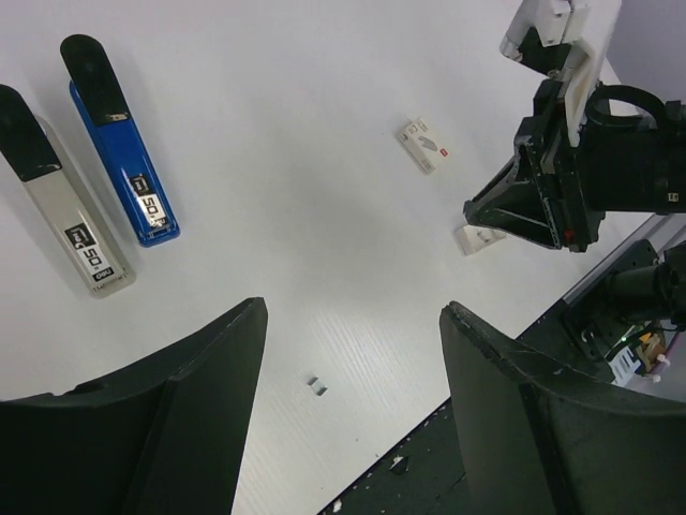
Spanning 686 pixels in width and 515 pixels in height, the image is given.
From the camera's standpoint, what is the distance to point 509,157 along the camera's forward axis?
1.644 ft

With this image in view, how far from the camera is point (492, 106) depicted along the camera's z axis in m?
0.507

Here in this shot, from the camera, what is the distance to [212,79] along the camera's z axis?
38.1 cm

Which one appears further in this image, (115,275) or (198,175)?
(198,175)

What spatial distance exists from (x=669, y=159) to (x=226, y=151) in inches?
12.61

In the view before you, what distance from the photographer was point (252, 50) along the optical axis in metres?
0.402

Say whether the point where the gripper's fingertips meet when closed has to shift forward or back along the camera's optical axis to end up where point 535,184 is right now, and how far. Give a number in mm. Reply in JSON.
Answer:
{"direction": "forward", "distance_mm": 113}

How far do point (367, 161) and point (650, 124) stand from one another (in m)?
0.248

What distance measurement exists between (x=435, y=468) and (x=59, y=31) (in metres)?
0.497

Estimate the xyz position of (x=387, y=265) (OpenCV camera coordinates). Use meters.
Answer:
(0.038, 0.007, 0.410)

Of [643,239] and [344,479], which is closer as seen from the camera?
[344,479]

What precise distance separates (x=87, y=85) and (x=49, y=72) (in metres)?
0.080

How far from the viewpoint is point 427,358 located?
1.332 feet

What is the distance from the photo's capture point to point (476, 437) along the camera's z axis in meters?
0.106

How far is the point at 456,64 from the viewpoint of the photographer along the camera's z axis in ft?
1.636

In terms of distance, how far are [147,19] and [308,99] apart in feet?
0.513

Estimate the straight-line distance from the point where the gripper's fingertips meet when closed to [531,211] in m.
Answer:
0.202

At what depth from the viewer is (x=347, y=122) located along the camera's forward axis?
42.6 centimetres

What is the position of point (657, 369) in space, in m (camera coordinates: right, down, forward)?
(0.384, 0.138, 0.515)

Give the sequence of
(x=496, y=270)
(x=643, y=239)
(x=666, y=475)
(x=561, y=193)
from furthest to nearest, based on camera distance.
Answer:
(x=643, y=239)
(x=496, y=270)
(x=561, y=193)
(x=666, y=475)

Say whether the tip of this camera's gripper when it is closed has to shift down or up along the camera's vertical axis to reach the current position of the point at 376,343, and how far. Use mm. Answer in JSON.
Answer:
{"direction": "down", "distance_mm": 60}

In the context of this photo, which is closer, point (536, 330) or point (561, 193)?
point (561, 193)

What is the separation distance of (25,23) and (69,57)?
9.9 cm

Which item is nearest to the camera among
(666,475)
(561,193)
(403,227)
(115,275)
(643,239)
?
(666,475)

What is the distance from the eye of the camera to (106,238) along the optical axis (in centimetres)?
29.3

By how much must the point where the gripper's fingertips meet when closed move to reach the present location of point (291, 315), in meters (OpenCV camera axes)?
(-0.051, 0.031, 0.216)

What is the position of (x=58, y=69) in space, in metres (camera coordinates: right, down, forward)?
(-0.234, -0.152, 0.334)
